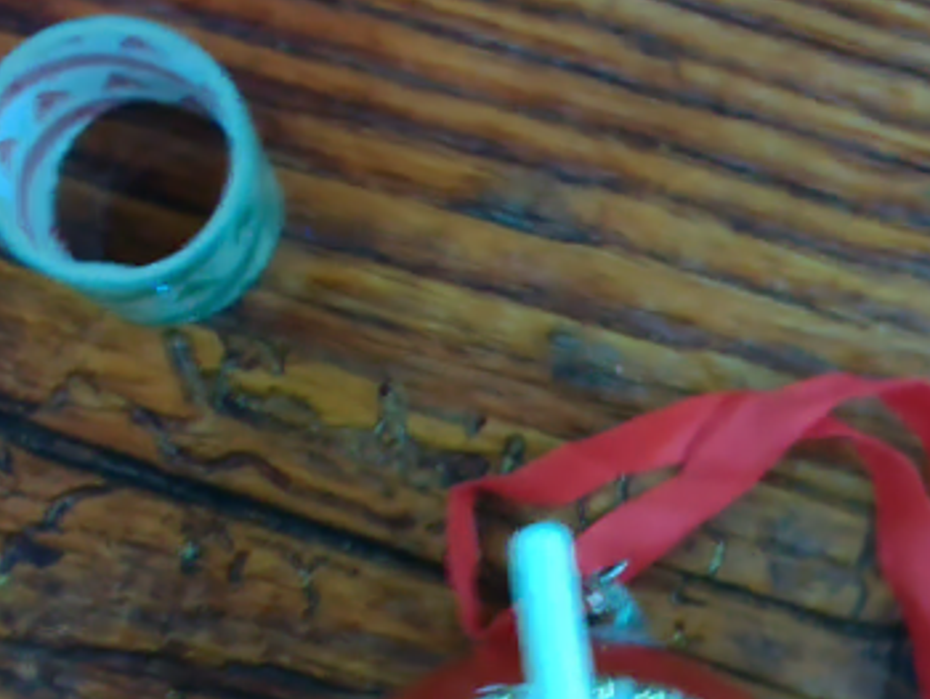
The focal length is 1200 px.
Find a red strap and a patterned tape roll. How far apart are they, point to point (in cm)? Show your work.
Red strap: at (721, 434), depth ~ 44.1 cm
Patterned tape roll: at (107, 62), depth ~ 40.7 cm
Gap in the image plane ~ 24.5 cm
Depth gap = 44.1 - 40.7 = 3.4 cm
Distance = sqrt(gap in the image plane**2 + depth gap**2) = sqrt(24.5**2 + 3.4**2) = 24.7 cm
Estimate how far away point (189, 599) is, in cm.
43.2
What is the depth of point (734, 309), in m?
0.46
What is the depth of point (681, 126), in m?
0.46
